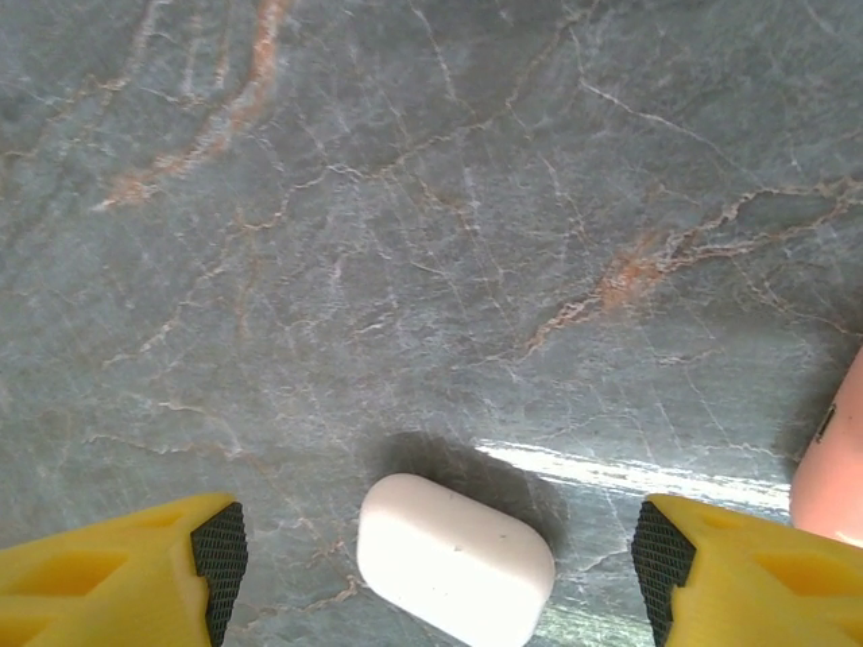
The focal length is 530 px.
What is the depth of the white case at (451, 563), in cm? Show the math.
True span ≈ 5.7 cm
Opposite edges: (359, 522), (544, 605)
Span in pixels = √((544 - 359)² + (605 - 522)²) = 203 px
Distance = focal length × true span / span in pixels = 530 × 5.7 / 203 = 14.9 cm
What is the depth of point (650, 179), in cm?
11.3
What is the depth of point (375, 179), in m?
0.140
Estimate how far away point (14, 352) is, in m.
0.247
